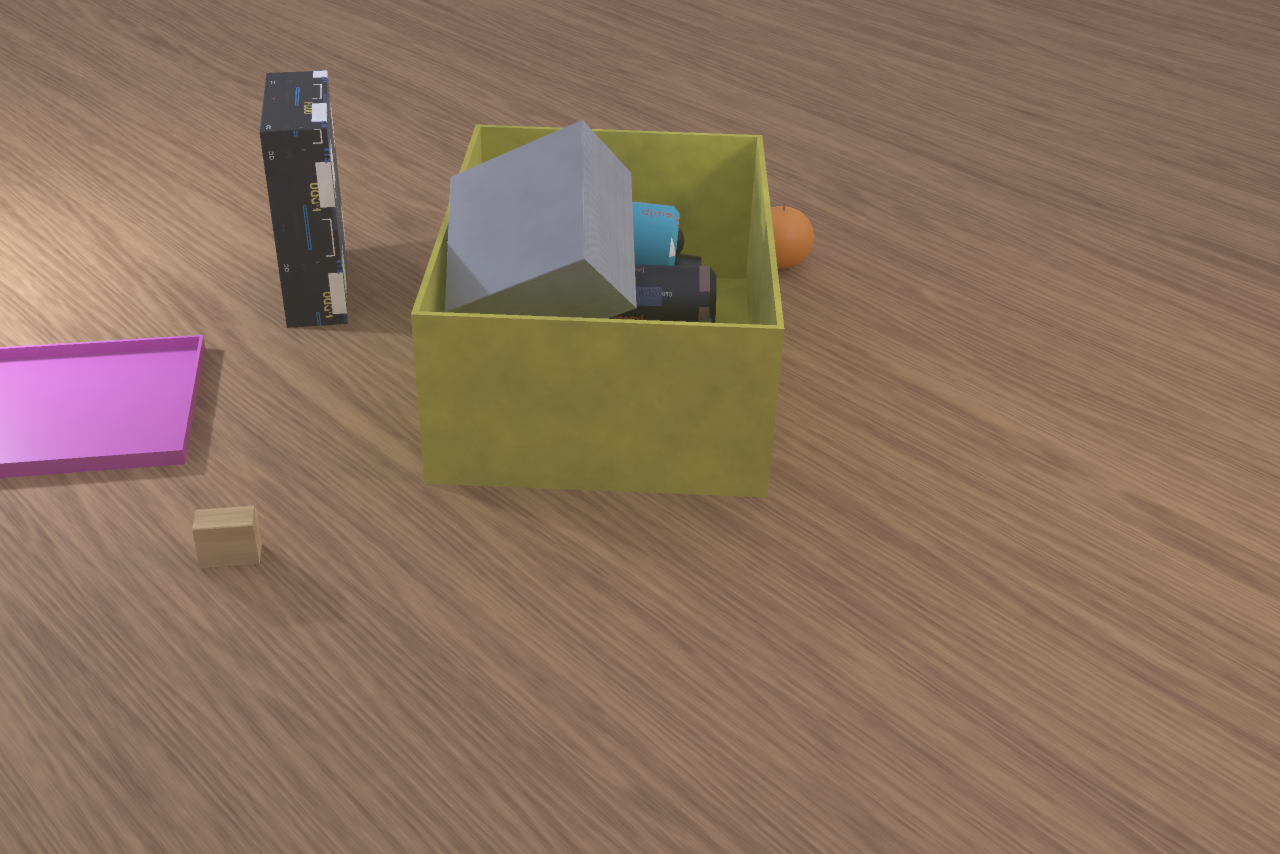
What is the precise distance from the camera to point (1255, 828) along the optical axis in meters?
0.90

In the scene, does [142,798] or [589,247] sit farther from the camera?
[589,247]

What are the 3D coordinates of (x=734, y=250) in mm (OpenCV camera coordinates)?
(104, -194, 1484)

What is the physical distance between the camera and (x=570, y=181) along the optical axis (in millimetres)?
1145

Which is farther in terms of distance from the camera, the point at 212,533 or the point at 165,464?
the point at 165,464

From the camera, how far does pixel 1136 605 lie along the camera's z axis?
3.531 feet

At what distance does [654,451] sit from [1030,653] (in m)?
0.35

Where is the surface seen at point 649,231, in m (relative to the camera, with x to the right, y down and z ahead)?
(0.009, -0.183, 1.269)

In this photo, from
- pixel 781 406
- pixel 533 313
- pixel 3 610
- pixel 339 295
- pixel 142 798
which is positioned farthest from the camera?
pixel 339 295

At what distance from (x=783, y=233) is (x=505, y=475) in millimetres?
488

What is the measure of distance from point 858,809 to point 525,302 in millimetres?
500

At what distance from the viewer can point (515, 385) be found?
1122 millimetres

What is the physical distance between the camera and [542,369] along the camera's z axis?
1.11 m

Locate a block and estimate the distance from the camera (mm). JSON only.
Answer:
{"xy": [227, 536], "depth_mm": 1067}

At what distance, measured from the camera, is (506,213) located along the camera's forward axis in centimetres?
116.9

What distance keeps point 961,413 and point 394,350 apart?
22.20 inches

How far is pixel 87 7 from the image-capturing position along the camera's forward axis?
2.22m

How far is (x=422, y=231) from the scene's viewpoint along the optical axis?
1.58m
